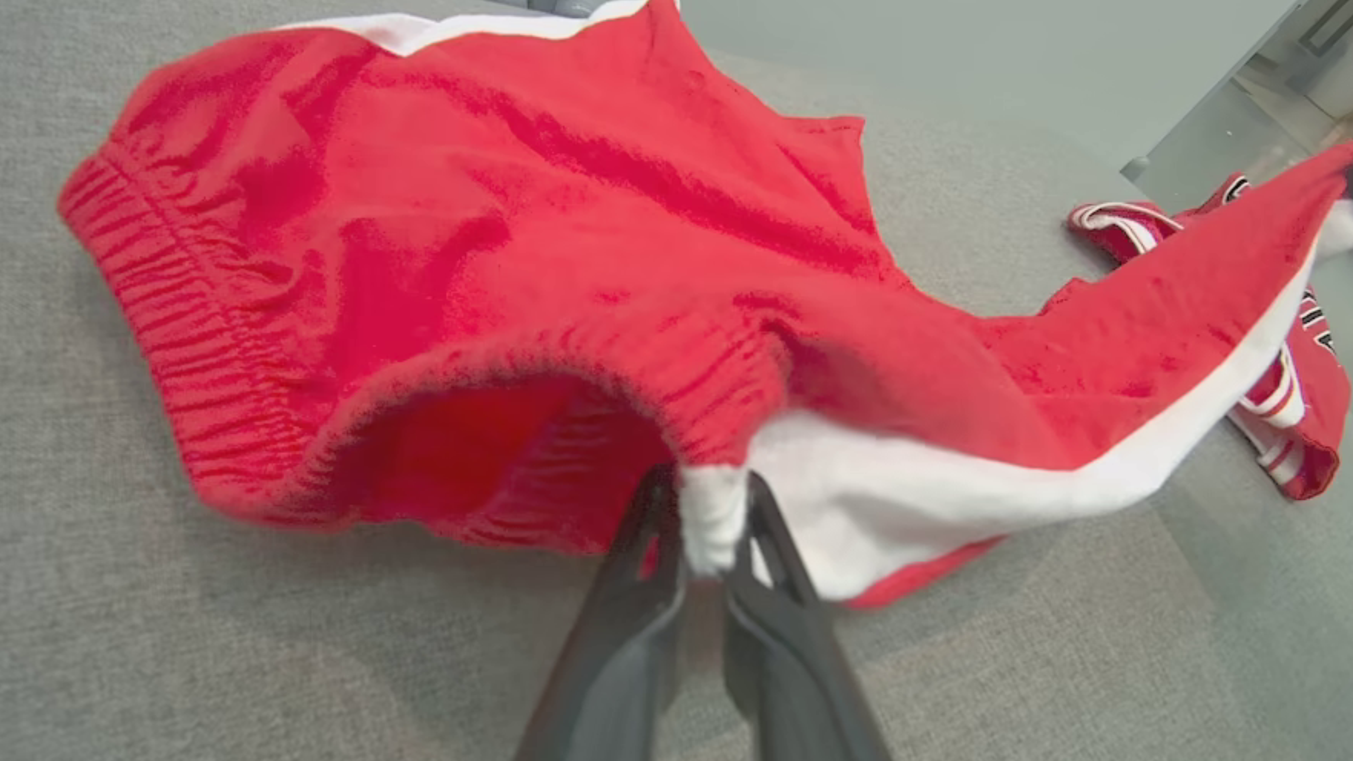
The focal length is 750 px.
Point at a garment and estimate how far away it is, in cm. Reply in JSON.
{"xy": [499, 270], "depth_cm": 19.2}
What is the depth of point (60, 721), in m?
0.116
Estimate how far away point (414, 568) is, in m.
0.153
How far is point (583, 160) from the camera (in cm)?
25.1
